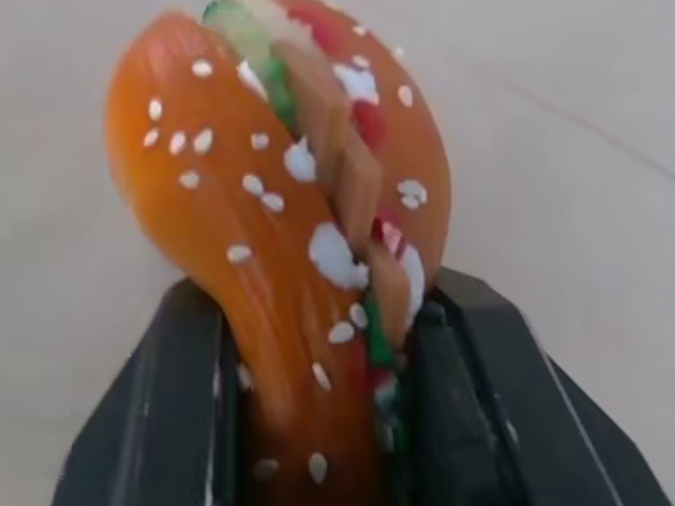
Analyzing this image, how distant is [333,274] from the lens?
69mm

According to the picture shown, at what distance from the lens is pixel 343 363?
0.069 m

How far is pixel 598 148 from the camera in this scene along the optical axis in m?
0.213

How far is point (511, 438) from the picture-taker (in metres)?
0.063

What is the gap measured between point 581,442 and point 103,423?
40 millimetres

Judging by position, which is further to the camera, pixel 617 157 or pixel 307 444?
pixel 617 157

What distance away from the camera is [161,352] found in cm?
6.8

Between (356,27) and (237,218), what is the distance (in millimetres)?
32

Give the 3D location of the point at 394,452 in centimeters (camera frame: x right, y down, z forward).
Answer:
(0.5, 1.9, 7.2)

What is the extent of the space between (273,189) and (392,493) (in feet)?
0.102

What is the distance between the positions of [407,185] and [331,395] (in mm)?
24

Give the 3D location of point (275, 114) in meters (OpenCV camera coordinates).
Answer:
(-0.006, -0.014, 0.074)

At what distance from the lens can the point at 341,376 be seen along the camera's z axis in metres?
0.069

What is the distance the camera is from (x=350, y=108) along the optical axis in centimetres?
7.7

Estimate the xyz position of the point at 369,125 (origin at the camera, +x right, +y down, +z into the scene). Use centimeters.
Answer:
(0.3, -1.3, 7.9)

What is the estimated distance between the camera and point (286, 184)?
0.232ft

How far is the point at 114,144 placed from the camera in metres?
0.083

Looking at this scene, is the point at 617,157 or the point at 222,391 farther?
the point at 617,157
